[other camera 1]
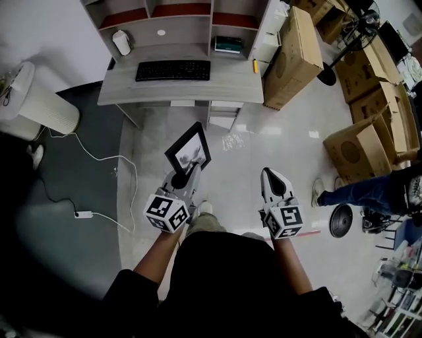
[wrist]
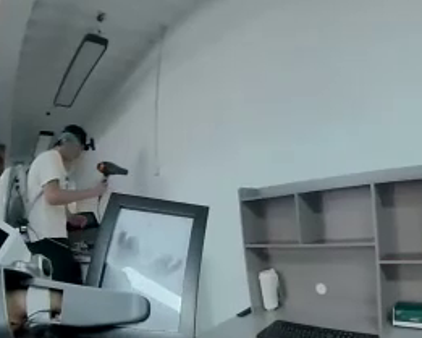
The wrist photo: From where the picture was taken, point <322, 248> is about 0.92 metres away.
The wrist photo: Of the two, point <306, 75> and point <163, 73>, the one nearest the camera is point <306, 75>.
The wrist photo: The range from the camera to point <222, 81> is 1.55 metres.
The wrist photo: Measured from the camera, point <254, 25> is 1.42 metres away.
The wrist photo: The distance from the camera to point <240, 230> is 1.30 metres.
